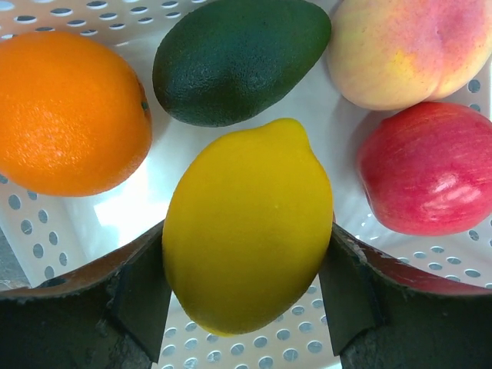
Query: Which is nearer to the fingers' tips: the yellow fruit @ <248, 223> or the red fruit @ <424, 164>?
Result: the yellow fruit
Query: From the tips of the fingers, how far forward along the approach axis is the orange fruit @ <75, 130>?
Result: about 17 mm
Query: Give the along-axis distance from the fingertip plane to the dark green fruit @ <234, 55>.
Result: about 52 mm
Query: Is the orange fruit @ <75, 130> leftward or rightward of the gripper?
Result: left
